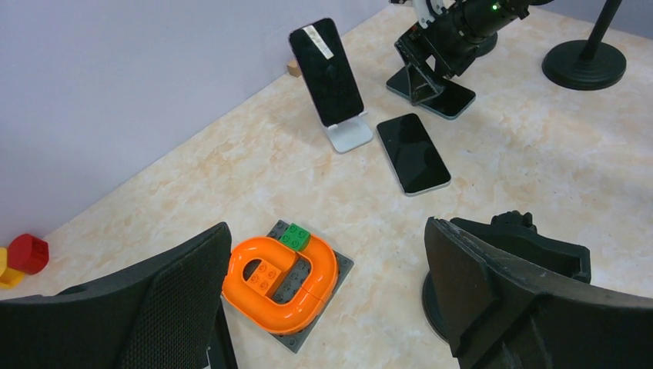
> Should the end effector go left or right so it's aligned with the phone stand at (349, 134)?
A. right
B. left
A
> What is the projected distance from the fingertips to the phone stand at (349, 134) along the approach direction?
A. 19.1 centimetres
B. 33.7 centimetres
B
